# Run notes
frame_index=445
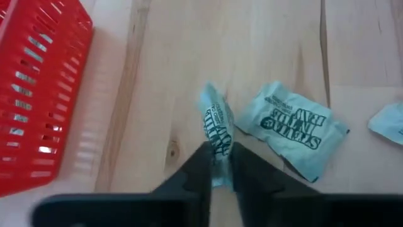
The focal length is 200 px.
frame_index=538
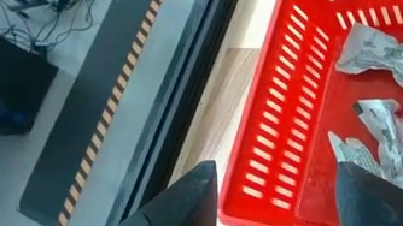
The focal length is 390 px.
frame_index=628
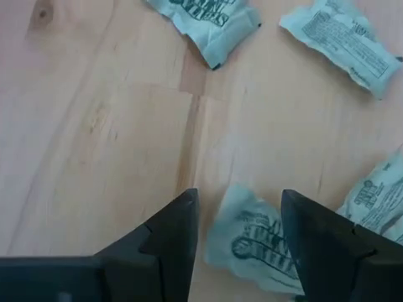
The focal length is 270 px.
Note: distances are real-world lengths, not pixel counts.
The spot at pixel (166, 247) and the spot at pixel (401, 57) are 141 mm apart.
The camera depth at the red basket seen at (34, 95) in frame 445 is 113 mm.
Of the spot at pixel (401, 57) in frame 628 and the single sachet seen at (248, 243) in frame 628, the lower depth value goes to the single sachet seen at (248, 243) in frame 628.
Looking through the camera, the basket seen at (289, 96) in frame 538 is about 224 mm away.
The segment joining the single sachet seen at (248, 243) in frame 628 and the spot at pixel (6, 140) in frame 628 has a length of 102 mm.
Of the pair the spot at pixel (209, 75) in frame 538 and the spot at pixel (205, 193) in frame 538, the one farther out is the spot at pixel (209, 75) in frame 538.
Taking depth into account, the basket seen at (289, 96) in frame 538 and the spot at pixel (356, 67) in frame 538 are 44 mm apart.
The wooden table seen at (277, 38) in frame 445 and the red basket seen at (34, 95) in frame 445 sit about 145 mm from each other.
